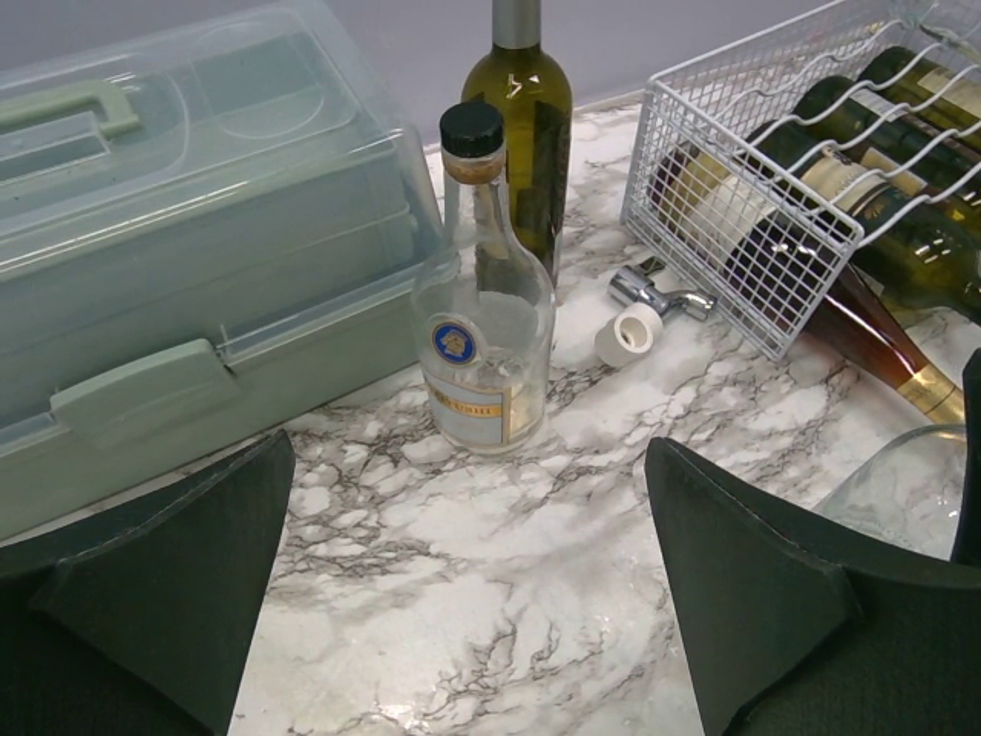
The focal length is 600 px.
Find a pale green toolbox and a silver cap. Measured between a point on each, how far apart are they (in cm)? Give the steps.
Pale green toolbox: at (219, 215), depth ≈ 31.7 cm
Silver cap: at (509, 26), depth ≈ 34.1 cm
Gap across the image ≈ 19.2 cm
Depth gap = 34.1 - 31.7 = 2.4 cm
Total distance = √(gap across the image² + depth gap²) = √(19.2² + 2.4²) = 19.3 cm
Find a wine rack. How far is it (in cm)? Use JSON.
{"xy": [696, 114], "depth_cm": 43.4}
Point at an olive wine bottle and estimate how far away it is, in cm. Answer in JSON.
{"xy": [515, 77], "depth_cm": 36.3}
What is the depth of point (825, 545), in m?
0.081
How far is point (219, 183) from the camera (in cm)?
31.3
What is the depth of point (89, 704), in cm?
7.7
